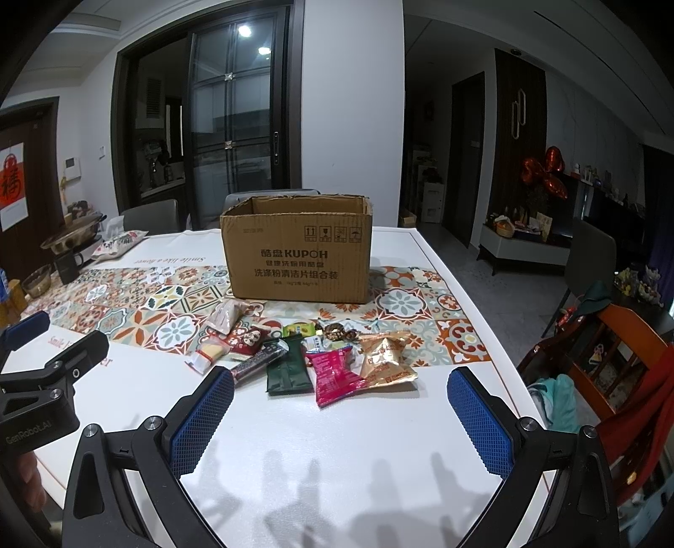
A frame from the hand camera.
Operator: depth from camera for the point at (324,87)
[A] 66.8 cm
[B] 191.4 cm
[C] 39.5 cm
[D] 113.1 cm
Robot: [D] 113.1 cm
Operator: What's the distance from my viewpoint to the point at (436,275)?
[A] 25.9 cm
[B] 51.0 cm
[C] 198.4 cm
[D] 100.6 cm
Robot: [B] 51.0 cm
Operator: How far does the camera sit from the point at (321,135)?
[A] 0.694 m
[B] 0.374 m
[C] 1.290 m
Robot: [C] 1.290 m
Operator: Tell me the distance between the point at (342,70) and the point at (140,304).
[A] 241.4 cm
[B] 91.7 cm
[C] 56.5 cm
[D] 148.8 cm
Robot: [D] 148.8 cm
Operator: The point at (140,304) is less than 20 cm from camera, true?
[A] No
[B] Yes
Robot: [A] No
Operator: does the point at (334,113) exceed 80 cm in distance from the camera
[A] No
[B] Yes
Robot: [B] Yes
